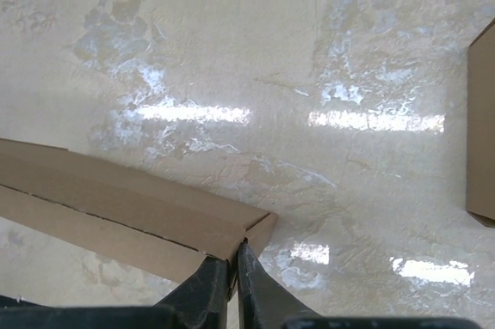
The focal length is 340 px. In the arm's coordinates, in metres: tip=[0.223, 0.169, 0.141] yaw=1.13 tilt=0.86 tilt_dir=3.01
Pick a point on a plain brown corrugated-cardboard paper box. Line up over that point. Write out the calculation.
Plain brown corrugated-cardboard paper box: at (485, 53)
Spot straight below the gripper: (288, 223)
Offset right in the picture ≈ 0.120 m
Offset up in the picture ≈ 0.106 m
Picture right, in the arm's axes = (cos(yaw), sin(yaw)) = (cos(1.13), sin(1.13)) = (0.427, 0.904)
Picture up, in the arm's axes = (-sin(yaw), cos(yaw)) = (-0.904, 0.427)
Move = offset right · picture right + offset up · picture up = 0.120 · (0.427, 0.904) + 0.106 · (-0.904, 0.427) = (-0.045, 0.154) m
Goal = tip + move = (0.223, 0.169) + (-0.045, 0.154) = (0.178, 0.323) m
Length of the move = √((-0.045)² + 0.154²) = 0.160 m
Lined up before the move (within 0.02 m)? 0.160 ≥ 0.02, so no
